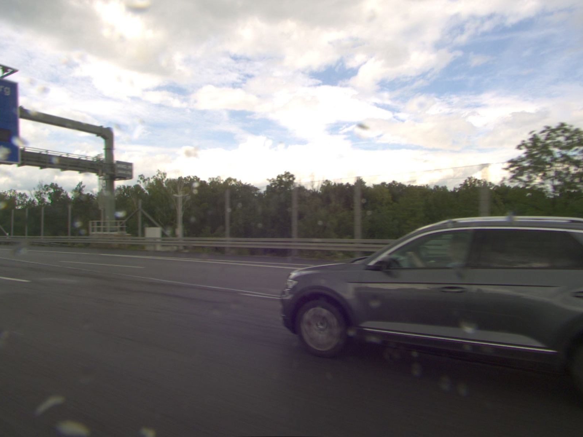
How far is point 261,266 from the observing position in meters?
13.8

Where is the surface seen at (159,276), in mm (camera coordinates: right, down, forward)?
(-4110, 1754, 10962)

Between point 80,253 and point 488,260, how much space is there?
2415 centimetres

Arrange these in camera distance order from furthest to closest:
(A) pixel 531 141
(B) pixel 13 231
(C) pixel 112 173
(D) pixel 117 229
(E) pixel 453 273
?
1. (B) pixel 13 231
2. (A) pixel 531 141
3. (D) pixel 117 229
4. (C) pixel 112 173
5. (E) pixel 453 273

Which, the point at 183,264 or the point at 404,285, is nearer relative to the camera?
the point at 404,285

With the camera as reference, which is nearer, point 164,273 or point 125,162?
point 164,273

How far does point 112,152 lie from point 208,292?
1133 inches

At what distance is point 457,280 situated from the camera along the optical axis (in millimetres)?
3372

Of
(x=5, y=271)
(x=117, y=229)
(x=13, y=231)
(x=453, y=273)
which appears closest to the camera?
(x=453, y=273)

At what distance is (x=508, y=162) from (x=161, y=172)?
215ft

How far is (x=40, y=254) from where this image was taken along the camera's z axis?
20.4m

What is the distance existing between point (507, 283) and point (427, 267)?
1209 mm

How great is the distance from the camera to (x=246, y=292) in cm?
827

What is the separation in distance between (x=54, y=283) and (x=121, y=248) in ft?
65.8

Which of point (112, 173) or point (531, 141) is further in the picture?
point (531, 141)

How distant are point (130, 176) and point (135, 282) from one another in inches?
1000

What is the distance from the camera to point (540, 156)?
4179 cm

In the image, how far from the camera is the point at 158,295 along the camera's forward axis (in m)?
7.91

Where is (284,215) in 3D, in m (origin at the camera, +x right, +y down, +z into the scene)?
(-1.17, -0.55, 59.50)

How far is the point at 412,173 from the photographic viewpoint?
57.8ft

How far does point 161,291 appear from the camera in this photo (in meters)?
8.47

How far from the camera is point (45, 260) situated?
16.5 meters

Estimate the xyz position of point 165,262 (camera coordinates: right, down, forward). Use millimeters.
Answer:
(-5568, 1880, 15515)
